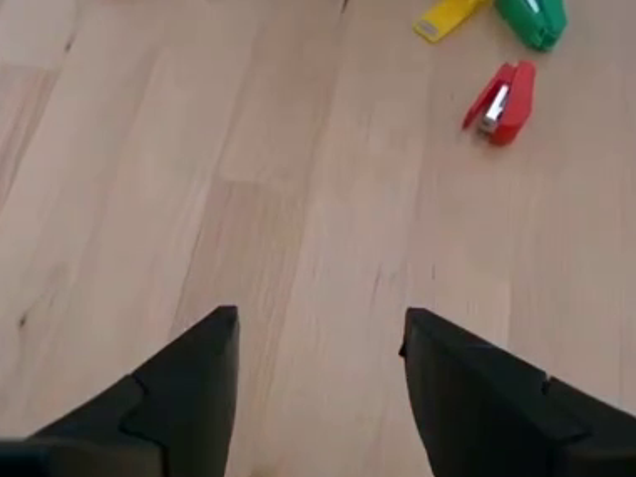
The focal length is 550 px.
How far are the pincers' tips from the yellow stapler? 235 millimeters
